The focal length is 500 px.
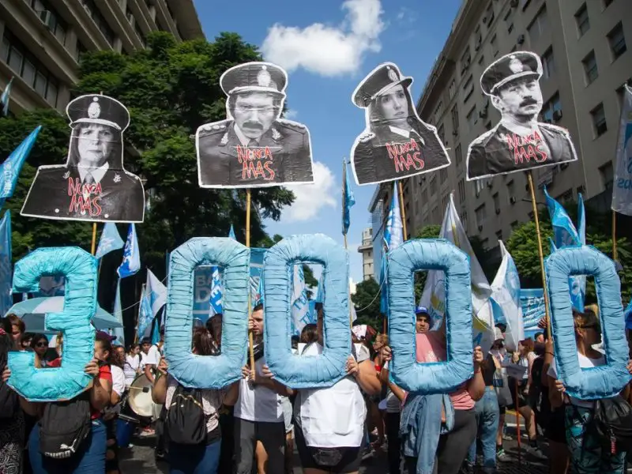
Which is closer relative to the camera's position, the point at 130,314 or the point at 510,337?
the point at 510,337

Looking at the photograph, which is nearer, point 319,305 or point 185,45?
point 319,305

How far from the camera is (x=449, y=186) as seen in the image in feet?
138

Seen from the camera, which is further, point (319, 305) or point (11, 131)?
point (11, 131)

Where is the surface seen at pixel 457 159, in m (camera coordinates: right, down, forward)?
(11.13, -6.11, 39.23)

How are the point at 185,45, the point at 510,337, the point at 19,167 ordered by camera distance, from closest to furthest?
the point at 19,167
the point at 510,337
the point at 185,45

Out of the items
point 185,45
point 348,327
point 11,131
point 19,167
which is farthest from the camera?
point 185,45

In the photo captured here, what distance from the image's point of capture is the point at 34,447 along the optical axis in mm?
3644

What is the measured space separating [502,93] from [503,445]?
18.3 feet

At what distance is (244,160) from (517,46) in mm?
27209

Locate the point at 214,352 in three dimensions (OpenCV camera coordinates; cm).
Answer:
(-92, 105, 449)

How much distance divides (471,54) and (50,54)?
2750cm

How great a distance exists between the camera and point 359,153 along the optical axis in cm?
604

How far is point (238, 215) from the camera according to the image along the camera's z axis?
805 inches

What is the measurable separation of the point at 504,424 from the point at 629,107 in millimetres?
5355

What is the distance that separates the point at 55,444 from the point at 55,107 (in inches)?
833

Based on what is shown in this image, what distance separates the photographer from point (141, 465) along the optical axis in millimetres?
6997

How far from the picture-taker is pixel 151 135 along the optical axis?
17049 mm

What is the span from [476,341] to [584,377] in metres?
1.77

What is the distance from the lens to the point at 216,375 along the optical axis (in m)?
3.72

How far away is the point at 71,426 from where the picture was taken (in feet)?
11.8

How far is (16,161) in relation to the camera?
5.64 meters

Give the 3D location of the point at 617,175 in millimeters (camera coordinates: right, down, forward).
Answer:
(3913, -795, 6535)
